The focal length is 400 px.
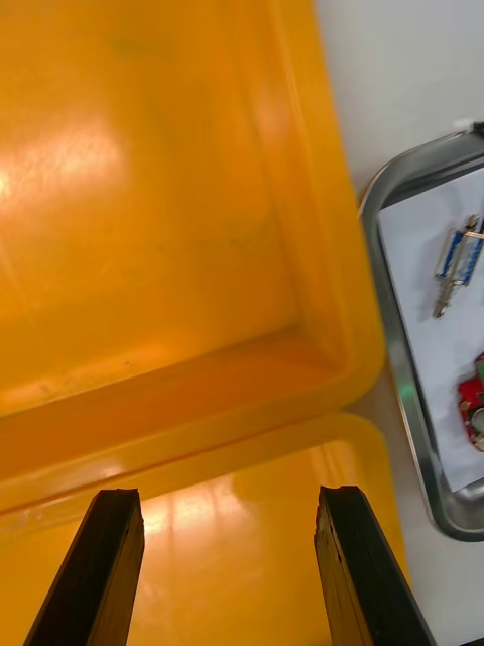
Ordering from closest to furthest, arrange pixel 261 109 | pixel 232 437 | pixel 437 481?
pixel 232 437
pixel 261 109
pixel 437 481

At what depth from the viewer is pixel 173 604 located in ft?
0.95

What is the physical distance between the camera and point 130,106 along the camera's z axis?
0.20 m

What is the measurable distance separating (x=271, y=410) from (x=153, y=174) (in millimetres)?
136

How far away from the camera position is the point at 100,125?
0.20 meters

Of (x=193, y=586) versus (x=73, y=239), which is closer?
(x=73, y=239)

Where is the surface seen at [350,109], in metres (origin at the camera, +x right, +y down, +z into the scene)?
(0.064, -0.111, 0.215)

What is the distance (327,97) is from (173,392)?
15.4 cm

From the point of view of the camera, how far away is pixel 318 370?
189mm

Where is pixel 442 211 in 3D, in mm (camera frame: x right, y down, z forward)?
(123, -60, 231)

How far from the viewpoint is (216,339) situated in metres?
0.24

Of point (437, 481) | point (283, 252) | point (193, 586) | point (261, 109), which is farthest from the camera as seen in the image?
point (193, 586)

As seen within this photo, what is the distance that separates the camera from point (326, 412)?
7.26 inches

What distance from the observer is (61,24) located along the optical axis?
0.19 metres

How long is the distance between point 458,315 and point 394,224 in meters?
0.07

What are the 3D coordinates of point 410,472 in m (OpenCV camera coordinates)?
(0.127, 0.114, 0.280)

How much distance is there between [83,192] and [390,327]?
185mm

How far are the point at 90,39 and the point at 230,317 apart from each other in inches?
6.26

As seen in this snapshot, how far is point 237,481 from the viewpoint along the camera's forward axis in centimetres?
26.7

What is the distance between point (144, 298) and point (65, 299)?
1.75 inches

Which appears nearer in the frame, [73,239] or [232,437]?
[232,437]

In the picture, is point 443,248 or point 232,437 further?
point 443,248

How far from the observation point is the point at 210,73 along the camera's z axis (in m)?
0.20
